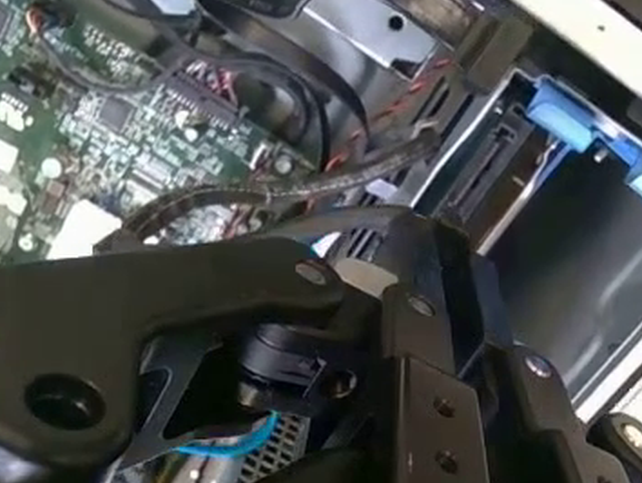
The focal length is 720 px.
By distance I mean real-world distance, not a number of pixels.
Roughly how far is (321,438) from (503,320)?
0.152ft

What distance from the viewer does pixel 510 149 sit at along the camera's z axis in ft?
0.594

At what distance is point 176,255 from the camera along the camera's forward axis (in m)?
0.103

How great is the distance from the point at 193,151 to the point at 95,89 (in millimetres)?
47

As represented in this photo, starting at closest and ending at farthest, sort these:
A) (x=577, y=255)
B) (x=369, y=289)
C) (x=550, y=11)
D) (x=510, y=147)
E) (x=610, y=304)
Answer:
(x=369, y=289) → (x=550, y=11) → (x=510, y=147) → (x=610, y=304) → (x=577, y=255)

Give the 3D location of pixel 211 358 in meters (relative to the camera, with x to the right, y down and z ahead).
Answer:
(-0.016, 0.017, 0.108)

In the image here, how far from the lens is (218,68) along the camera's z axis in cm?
31.2

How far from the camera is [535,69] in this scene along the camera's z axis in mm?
172

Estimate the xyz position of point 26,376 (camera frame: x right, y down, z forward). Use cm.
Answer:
(-2.9, 1.3, 7.3)

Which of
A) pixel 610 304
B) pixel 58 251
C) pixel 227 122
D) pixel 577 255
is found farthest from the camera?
pixel 58 251

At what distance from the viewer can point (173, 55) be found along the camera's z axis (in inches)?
12.53

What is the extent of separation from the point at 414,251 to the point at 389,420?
0.062m

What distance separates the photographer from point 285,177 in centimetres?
33.0

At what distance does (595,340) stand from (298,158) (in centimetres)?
16.6

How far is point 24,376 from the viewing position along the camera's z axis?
0.073 m

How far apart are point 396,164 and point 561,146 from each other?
0.046 m

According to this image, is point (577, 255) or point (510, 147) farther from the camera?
point (577, 255)

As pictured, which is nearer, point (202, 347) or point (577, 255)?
point (202, 347)

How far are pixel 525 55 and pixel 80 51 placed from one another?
21.6 centimetres

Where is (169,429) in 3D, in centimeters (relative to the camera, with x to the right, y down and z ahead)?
(-2.1, 2.6, 10.2)

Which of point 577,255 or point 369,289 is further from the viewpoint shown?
point 577,255

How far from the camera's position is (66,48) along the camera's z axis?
1.064 ft

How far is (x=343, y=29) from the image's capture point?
0.751ft
